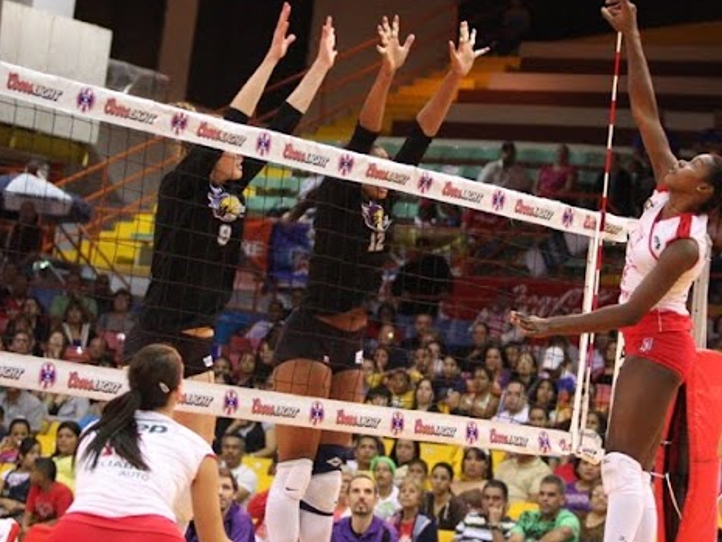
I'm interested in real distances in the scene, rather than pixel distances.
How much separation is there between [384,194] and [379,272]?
0.44m

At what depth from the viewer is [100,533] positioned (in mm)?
6233

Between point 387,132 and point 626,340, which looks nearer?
point 626,340

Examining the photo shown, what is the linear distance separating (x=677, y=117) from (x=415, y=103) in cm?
469

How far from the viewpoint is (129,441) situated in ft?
21.4

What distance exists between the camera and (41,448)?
50.8 ft

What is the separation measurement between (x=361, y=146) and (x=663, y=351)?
6.92 feet

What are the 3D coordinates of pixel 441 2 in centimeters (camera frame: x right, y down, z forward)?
(139, -462, 2859)

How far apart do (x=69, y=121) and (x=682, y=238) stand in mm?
16119

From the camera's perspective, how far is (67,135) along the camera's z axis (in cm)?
2327

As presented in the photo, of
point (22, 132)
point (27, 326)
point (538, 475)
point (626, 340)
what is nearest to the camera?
point (626, 340)

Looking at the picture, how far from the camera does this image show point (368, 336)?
56.9ft

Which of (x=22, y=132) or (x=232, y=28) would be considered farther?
(x=232, y=28)

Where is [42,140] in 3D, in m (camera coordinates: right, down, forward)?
(-4.42, -1.81, 23.25)

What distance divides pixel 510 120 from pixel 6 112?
25.5 ft

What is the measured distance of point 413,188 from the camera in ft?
29.0

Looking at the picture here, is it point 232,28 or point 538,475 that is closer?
point 538,475

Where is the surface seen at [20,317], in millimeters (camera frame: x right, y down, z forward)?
(-3547, 486, 17476)

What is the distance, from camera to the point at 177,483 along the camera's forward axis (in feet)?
21.3

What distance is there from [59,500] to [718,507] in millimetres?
7007

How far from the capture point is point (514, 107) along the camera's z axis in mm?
25692

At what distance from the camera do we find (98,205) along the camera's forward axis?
23.8 metres

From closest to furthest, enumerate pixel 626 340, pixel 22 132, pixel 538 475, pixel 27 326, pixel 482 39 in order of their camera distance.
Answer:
pixel 626 340 < pixel 538 475 < pixel 27 326 < pixel 22 132 < pixel 482 39
